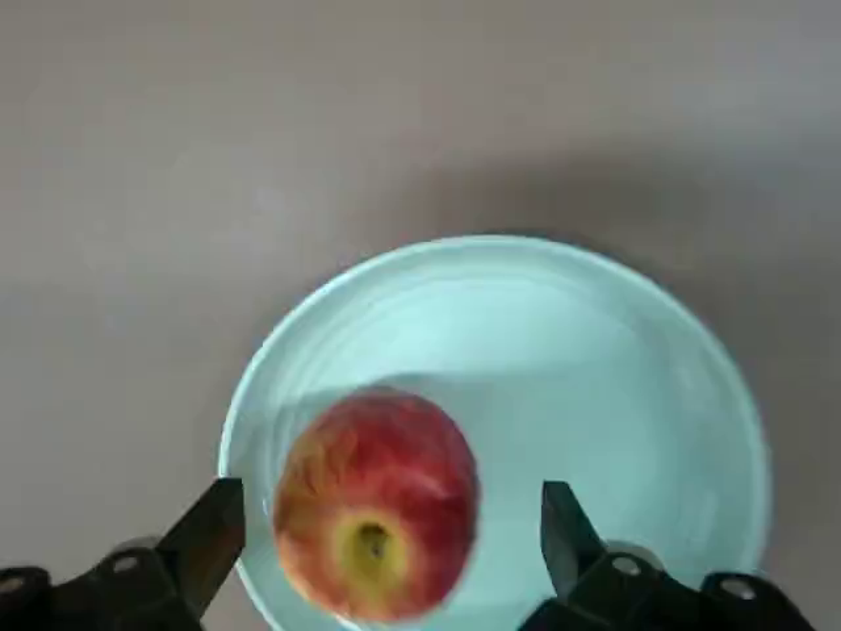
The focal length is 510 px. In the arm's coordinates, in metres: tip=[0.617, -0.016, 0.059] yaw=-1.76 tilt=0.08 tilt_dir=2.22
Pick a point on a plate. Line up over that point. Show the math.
Plate: at (576, 375)
Going straight down, the gripper lands at: (395, 488)
Gap right in the picture ≈ 0.064 m
Gap up in the picture ≈ 0.022 m
Picture right, in the arm's axes = (cos(yaw), sin(yaw)) = (cos(-1.76), sin(-1.76)) = (-0.188, -0.982)
Picture up, in the arm's axes = (-sin(yaw), cos(yaw)) = (0.982, -0.188)
Move = gap right × picture right + gap up × picture up = 0.064 × (-0.188, -0.982) + 0.022 × (0.982, -0.188) = (0.010, -0.067) m
Goal = tip + move = (0.617, -0.016) + (0.010, -0.067) = (0.627, -0.083) m
Distance to move = √(0.010² + (-0.067)²) = 0.068 m
Lined up before the move (within 0.02 m)? 0.068 ≥ 0.02, so no
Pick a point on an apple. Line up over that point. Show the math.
Apple: at (377, 496)
Going straight down, the gripper lands at: (395, 488)
Gap right in the picture ≈ -0.005 m
Gap up in the picture ≈ 0.003 m
Picture right, in the arm's axes = (cos(yaw), sin(yaw)) = (cos(-1.76), sin(-1.76)) = (-0.188, -0.982)
Picture up, in the arm's axes = (-sin(yaw), cos(yaw)) = (0.982, -0.188)
Move = gap right × picture right + gap up × picture up = -0.005 × (-0.188, -0.982) + 0.003 × (0.982, -0.188) = (0.004, 0.004) m
Goal = tip + move = (0.617, -0.016) + (0.004, 0.004) = (0.621, -0.012) m
Distance to move = √(0.004² + 0.004²) = 0.006 m
Lined up before the move (within 0.02 m)? 0.006 < 0.02, so yes
